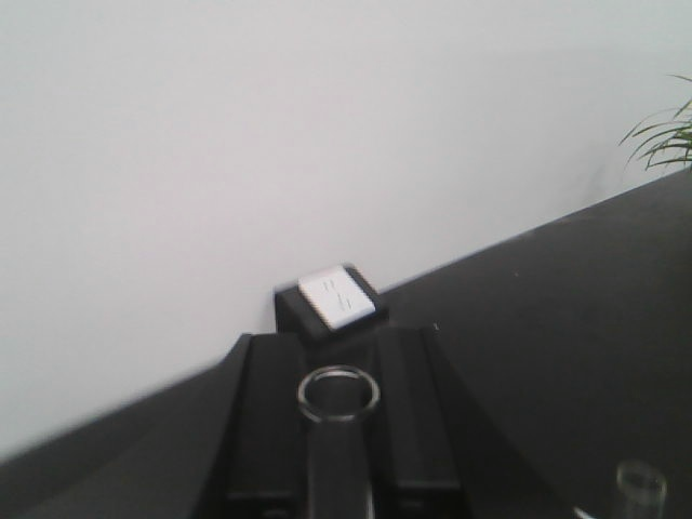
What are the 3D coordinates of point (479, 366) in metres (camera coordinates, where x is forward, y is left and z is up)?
(0.652, -0.176, -0.156)

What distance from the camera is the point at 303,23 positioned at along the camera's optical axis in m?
0.718

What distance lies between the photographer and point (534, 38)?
3.550 feet

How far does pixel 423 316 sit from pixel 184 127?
43.3 cm

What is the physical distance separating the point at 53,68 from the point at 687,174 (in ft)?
5.674

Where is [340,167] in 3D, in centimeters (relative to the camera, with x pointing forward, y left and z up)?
(80.4, -0.8, 10.7)

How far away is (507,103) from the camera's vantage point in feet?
3.474

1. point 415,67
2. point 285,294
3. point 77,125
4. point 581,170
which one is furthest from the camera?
point 581,170

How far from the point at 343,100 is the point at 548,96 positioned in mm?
591

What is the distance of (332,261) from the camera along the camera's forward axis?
0.827 m

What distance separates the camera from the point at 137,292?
628 millimetres

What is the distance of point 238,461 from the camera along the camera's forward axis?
0.274 feet

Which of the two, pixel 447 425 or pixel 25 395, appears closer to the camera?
pixel 447 425

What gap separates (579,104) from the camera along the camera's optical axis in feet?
4.111

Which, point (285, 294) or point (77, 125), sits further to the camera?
point (285, 294)

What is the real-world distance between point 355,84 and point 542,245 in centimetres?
53.9

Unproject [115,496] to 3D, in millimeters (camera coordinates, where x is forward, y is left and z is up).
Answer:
(67, 28, -33)

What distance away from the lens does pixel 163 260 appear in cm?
64.4

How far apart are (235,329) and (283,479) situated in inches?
26.36

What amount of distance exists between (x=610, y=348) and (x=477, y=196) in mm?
445

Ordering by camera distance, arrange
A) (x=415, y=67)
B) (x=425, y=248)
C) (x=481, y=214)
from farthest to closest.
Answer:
1. (x=481, y=214)
2. (x=425, y=248)
3. (x=415, y=67)

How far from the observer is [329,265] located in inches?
32.44

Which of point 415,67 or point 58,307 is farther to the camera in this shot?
point 415,67
